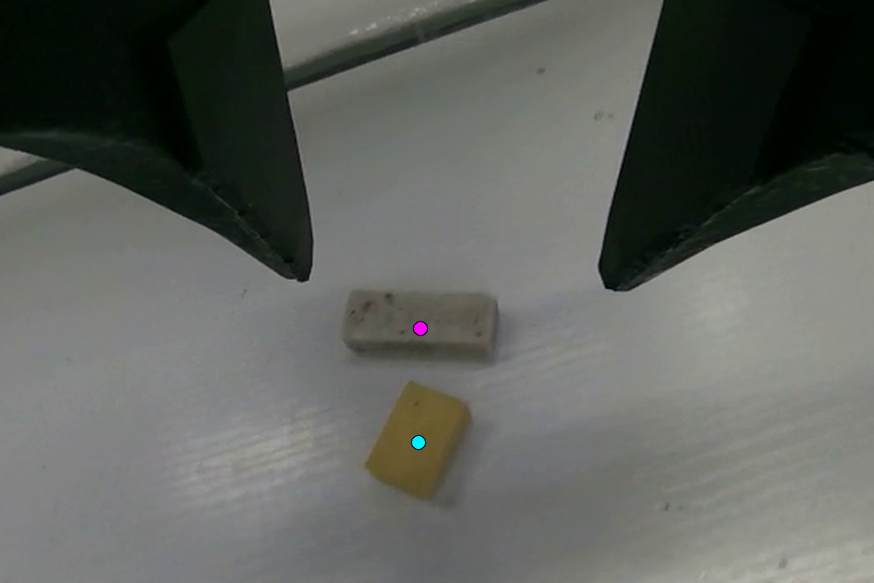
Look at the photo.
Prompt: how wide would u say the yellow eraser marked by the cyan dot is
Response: 2.5 cm.

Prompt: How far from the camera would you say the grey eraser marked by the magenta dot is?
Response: 21.6 cm.

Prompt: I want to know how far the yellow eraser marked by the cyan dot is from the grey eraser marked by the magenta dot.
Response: 4.1 cm.

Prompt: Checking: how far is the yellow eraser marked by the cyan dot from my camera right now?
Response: 19.7 cm.

